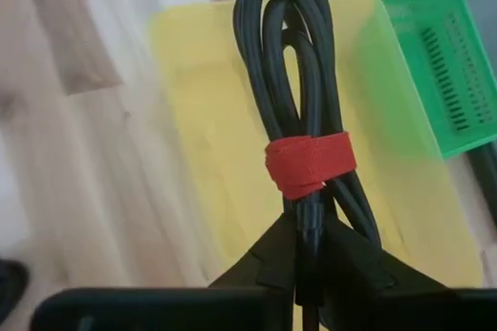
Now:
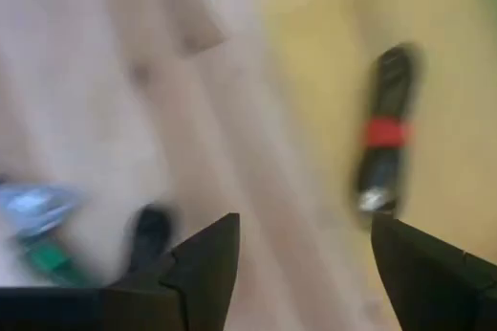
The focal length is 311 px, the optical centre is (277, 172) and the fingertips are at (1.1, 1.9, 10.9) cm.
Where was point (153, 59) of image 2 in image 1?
[26, 91]
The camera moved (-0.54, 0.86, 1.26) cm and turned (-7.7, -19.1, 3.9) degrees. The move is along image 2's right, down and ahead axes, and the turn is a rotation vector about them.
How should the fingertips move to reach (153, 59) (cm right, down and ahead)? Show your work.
Same point in image 1: (26, 91)
Lens distortion: small
Corrected for the turn = (26, 91) rotated by (7.7, 19.1, -3.9) degrees = (154, 75)
Shift in y = 75 − 59 = 16 px
Pixels from centre = 75 − 172 = -97 px
Depth = (focal length × move down − pixels from centre × move ahead) ÷ shift = (311 × 0.86 − (-97) × 1.26) ÷ 16 = (267.46 − (-122.22)) ÷ 16 = 389.68 ÷ 16 = 24.4 cm
Right of the camera = (x − centre x) × depth ÷ focal length = (153 − 277) × 24.4 ÷ 311 = -9.7 cm
Down from the camera = (y − centre y) × depth ÷ focal length = (59 − 172) × 24.4 ÷ 311 = -8.9 cm
Offset = (right, down, depth) − fingertips = (-9.7, -8.9, 24.4) − (1.1, 1.9, 10.9) = (-10.8, -10.8, 13.5) cm
Would closing now pinch that exact spot? no
